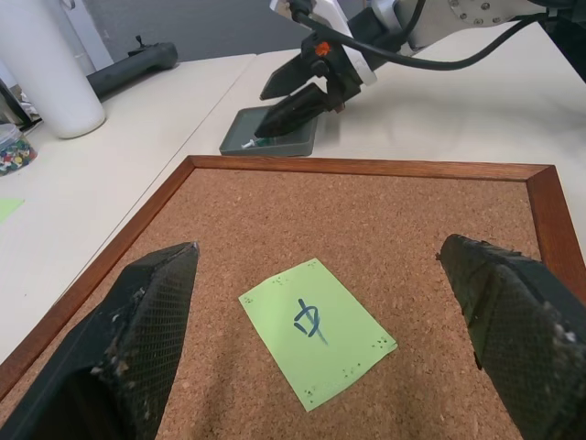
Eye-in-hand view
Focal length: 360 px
What width must the gripper clear to close on the green note @ <324, 344>? I need it in inches. Leave out the unit. -> 2.0
I'd like the distance from the camera to the green note @ <324, 344>. I need it in inches. Leave out the unit. -> 7.0
